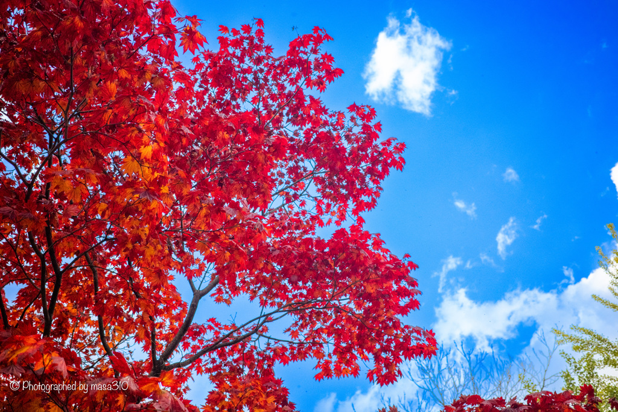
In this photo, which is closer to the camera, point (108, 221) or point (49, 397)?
point (49, 397)

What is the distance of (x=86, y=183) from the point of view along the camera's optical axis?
357 centimetres

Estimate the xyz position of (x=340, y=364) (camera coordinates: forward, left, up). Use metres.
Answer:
(7.51, -0.65, -3.30)

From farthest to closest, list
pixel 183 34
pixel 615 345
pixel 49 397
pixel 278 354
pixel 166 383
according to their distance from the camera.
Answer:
pixel 615 345, pixel 278 354, pixel 183 34, pixel 49 397, pixel 166 383

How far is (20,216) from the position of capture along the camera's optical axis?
3.57 meters

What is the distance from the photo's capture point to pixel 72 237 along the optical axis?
14.9 ft

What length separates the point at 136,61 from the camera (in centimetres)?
439

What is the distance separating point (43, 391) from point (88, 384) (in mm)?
694

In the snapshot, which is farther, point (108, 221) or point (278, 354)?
point (278, 354)

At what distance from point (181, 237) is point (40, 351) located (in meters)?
2.16

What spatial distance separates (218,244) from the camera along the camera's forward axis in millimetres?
4191

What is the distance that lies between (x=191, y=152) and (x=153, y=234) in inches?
91.9

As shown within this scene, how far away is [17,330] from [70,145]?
2124 mm

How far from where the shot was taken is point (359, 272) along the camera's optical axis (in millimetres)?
6246

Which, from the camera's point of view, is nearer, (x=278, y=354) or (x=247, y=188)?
(x=247, y=188)

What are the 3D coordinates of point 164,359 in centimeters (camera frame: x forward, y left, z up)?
(652, 261, -277)

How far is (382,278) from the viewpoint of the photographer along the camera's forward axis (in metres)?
6.21

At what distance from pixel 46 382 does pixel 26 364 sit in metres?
0.34

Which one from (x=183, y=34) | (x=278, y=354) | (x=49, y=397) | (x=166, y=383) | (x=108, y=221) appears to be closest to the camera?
(x=166, y=383)

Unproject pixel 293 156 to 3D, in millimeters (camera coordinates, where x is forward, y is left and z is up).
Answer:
(8945, 396, 1224)

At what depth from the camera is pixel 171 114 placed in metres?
4.84

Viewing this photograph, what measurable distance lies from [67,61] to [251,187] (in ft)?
7.74

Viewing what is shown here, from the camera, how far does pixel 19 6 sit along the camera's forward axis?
3865 mm
